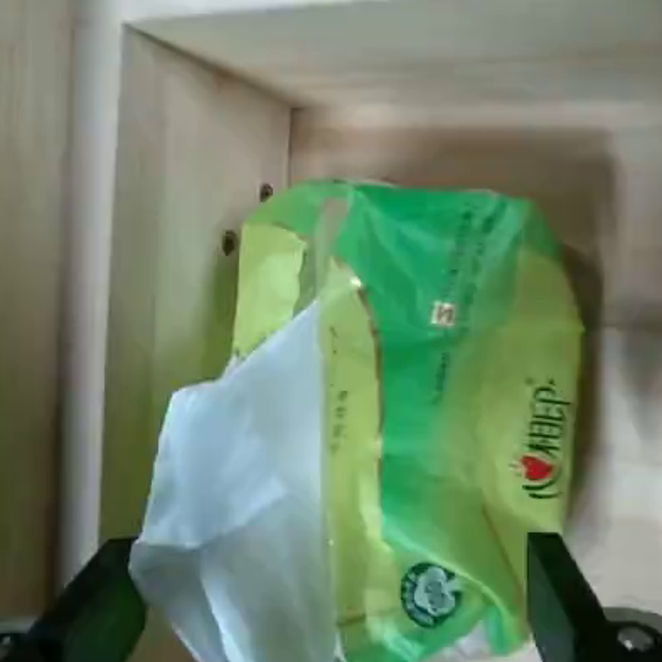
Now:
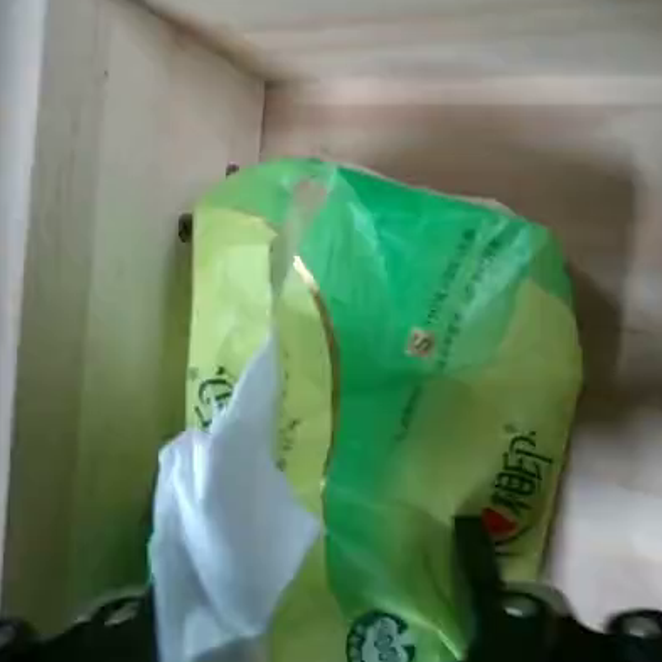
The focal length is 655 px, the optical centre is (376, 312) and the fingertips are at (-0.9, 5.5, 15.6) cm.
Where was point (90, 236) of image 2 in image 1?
[155, 256]
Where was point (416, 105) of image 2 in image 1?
[421, 126]
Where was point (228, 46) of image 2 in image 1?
[262, 84]
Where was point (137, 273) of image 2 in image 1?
[192, 282]
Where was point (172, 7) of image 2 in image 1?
[219, 61]
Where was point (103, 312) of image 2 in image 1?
[167, 317]
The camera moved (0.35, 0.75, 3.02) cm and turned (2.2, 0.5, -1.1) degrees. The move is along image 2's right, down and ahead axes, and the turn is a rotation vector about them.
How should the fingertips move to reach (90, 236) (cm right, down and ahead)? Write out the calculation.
In image 1: (155, 256)
Lens distortion: small
With the camera's turn undone = (155, 256) rotated by (-2.2, -0.5, 1.1) degrees = (150, 277)
Parallax in x = 150 - 90 = 60 px
Pixels from centre = 150 - 376 = -226 px
Depth = (focal length * move right - pixels from centre * move ahead) / parallax = (655 * 0.35 - (-226) * 3.02) / 60 = (229.25 - (-682.52)) / 60 = 911.77 / 60 = 15.2 cm
Right of the camera = (x - centre x) * depth / focal length = (90 - 376) * 15.2 / 655 = -6.6 cm
Down from the camera = (y - centre y) * depth / focal length = (236 - 312) * 15.2 / 655 = -1.8 cm
Offset = (right, down, depth) - fingertips = (-6.6, -1.8, 15.2) - (-0.9, 5.5, 15.6) = (-5.7, -7.3, -0.4) cm
Between the fingers? no
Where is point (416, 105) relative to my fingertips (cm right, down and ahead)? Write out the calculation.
In image 1: (421, 126)
Lens distortion: small
With the camera's turn undone = (421, 126) rotated by (-2.2, -0.5, 1.1) degrees = (418, 154)
Parallax in y = 154 - 105 = 49 px
Pixels from centre = 154 - 312 = -158 px
Depth = (focal length * move down - pixels from centre * move ahead) / parallax = (655 * 0.75 - (-158) * 3.02) / 49 = (491.25 - (-477.16)) / 49 = 968.41 / 49 = 19.8 cm
Right of the camera = (x - centre x) * depth / focal length = (416 - 376) * 19.8 / 655 = 1.2 cm
Down from the camera = (y - centre y) * depth / focal length = (105 - 312) * 19.8 / 655 = -6.3 cm
Offset = (right, down, depth) - fingertips = (1.2, -6.3, 19.8) - (-0.9, 5.5, 15.6) = (2.1, -11.8, 4.2) cm
Between the fingers? no
